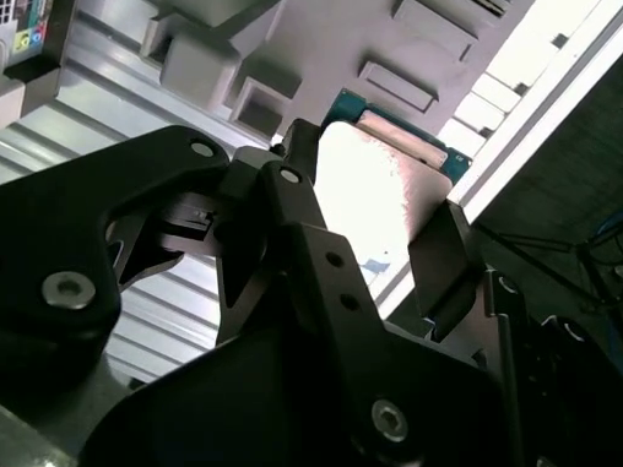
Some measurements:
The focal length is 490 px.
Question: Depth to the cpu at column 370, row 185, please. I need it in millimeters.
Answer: 145

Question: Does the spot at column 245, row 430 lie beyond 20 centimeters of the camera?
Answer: No.

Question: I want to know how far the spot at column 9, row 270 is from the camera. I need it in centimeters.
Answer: 6.6

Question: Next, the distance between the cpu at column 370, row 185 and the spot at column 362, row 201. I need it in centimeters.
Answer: 0.6

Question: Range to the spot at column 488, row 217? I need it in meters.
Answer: 1.338

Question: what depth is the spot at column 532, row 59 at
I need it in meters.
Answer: 0.322

